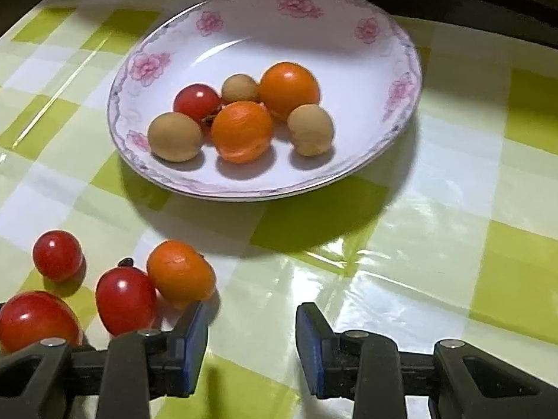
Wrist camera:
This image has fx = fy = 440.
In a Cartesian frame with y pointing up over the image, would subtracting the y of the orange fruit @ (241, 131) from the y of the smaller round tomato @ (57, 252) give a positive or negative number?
Negative
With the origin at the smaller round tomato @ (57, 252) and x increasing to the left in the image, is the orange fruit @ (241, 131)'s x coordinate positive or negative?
Negative
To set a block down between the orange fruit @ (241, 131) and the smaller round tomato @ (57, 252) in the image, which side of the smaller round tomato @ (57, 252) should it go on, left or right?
Right
